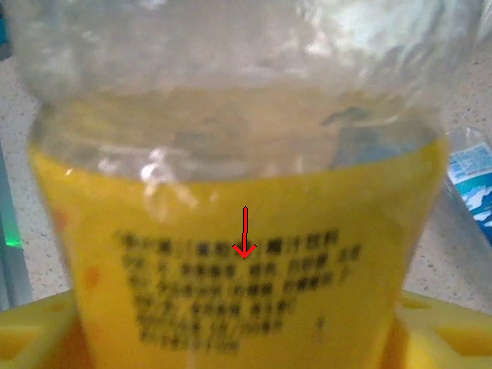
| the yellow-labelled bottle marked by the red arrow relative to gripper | Right: 0 cm, up: 4 cm and back: 3 cm |
